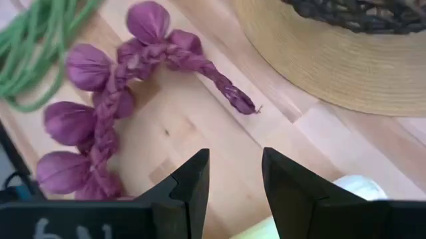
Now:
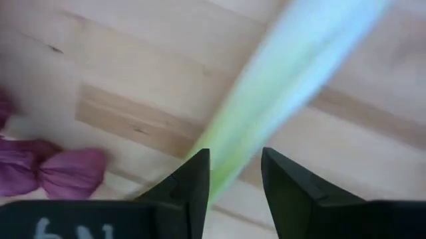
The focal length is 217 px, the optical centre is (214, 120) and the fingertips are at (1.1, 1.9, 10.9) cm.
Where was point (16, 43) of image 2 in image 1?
[151, 122]
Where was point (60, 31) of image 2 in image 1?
[177, 125]
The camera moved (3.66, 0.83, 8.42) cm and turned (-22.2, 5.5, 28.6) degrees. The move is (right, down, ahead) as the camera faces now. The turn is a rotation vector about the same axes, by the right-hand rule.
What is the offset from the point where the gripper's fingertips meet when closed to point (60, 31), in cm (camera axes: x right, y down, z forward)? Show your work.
In image 1: (177, 125)
Lens distortion: small
With the camera's turn undone = (177, 125) rotated by (22.2, -5.5, -28.6) degrees = (139, 65)
Shift in x = 139 − 60 = 79 px
Pixels from centre = 139 − 214 = -75 px
Depth = (focal length × move right − pixels from centre × move ahead) ÷ shift = (217 × 3.66 − (-75) × 8.42) ÷ 79 = (794.22 − (-631.5)) ÷ 79 = 1425.72 ÷ 79 = 18.0 cm
Right of the camera ≈ -12.9 cm
Down from the camera ≈ -7.6 cm
Offset = (right, down, depth) − fingertips = (-12.9, -7.6, 18.0) − (1.1, 1.9, 10.9) = (-14.0, -9.5, 7.1) cm
Is that point where the fingertips would close? no
